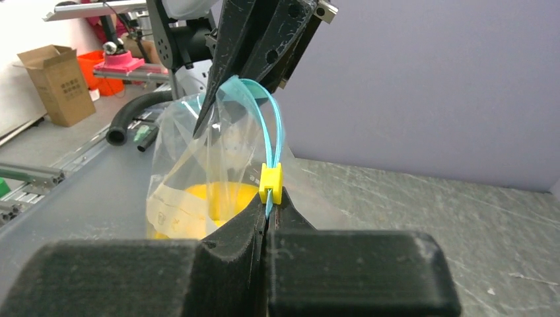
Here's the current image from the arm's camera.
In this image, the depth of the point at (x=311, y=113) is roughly 75.5cm.
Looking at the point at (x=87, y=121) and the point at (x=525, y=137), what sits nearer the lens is the point at (x=525, y=137).
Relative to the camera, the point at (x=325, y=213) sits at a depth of 63.4cm.
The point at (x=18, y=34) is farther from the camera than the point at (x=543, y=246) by 163.6cm.
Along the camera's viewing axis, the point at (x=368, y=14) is 60.0cm out.
